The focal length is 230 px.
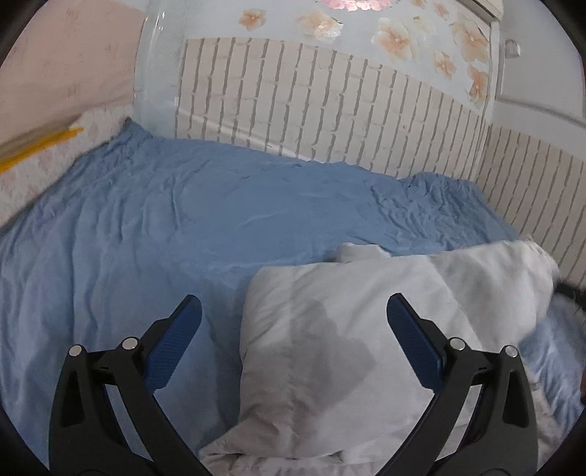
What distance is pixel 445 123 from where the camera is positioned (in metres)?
0.935

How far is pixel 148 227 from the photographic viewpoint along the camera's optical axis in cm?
39.4

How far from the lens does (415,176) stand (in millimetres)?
1026

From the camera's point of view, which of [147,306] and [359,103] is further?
[359,103]

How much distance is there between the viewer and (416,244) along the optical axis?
0.554 metres

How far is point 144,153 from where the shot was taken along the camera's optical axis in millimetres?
730

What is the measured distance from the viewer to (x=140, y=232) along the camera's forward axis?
37.3cm

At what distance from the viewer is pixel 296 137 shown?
3.336 ft

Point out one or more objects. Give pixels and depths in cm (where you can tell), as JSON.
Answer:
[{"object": "white padded jacket", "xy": [330, 348]}, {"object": "brick-pattern panel", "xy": [293, 110], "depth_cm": 94.3}, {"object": "blue bed sheet", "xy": [165, 220], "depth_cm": 42.8}, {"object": "yellow strip", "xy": [44, 143]}]

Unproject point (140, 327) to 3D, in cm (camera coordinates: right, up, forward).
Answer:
(-19.4, -11.9, 22.1)

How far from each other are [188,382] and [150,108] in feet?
3.999

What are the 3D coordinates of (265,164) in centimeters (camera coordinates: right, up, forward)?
(-10.6, 27.3, 84.7)

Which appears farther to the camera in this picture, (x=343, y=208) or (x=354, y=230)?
(x=343, y=208)

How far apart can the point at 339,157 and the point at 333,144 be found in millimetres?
72

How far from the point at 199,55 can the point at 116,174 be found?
704 millimetres

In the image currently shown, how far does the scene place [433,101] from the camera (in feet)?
2.877

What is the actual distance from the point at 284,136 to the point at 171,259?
86.2cm
